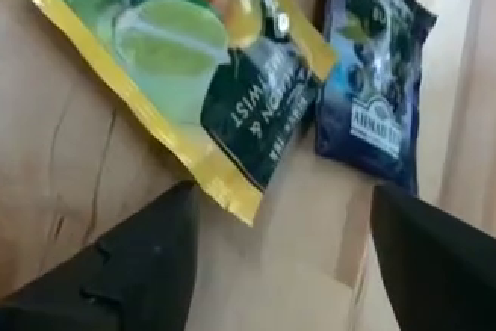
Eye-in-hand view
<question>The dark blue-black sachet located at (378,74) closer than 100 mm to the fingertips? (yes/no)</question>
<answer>Yes</answer>
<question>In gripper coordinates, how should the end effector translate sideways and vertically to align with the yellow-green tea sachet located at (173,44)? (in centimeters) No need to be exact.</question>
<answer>left: 3; up: 4</answer>
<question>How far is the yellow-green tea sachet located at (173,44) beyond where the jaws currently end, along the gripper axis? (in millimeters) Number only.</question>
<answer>9</answer>
